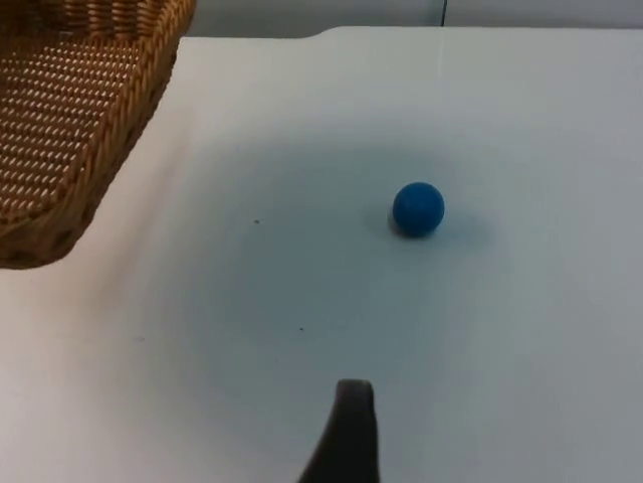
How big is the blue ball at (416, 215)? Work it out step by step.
Real size ≈ 4.9 cm
Endpoints: (409, 237), (427, 183)
Apparent size = √((427 − 409)² + (237 − 183)²) = 57 px
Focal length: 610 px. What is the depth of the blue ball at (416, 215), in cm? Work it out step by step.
Depth = focal length × real size / apparent size = 610 × 4.9 / 57 = 52.4 cm
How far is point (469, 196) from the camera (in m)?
0.55
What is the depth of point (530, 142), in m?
0.60
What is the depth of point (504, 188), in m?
0.56
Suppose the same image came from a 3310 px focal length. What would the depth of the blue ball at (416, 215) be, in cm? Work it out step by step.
Depth = focal length × real size / apparent size = 3310 × 4.9 / 57 = 284.5 cm
